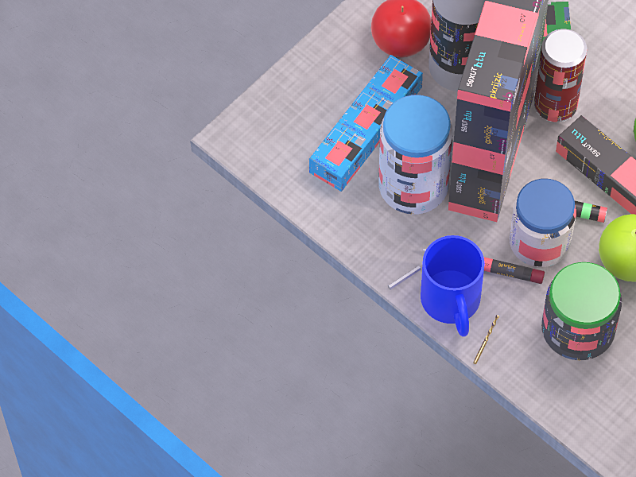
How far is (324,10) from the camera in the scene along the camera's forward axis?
160.11 inches

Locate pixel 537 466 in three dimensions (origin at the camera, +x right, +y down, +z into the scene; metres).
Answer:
(0.333, 0.347, 3.679)

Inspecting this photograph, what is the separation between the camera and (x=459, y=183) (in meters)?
2.811

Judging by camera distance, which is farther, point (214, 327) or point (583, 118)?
point (214, 327)

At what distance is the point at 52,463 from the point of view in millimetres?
3029

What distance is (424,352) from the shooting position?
3.770 m

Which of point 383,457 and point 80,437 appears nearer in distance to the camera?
point 80,437

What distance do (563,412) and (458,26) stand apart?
1.528ft

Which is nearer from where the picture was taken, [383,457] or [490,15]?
[490,15]

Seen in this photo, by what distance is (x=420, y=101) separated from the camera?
2.774m

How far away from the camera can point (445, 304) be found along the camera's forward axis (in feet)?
9.066

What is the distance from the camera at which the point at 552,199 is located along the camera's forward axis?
277.1 cm

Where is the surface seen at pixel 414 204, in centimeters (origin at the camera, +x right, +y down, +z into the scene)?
(11.4, -4.0, 284.6)

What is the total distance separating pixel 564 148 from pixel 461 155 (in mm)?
188

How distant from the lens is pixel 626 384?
108.99 inches

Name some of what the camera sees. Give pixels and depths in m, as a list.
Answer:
- box (362,124): 2.891 m

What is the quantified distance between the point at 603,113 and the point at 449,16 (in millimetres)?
253

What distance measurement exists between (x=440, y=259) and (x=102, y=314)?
1.116 meters
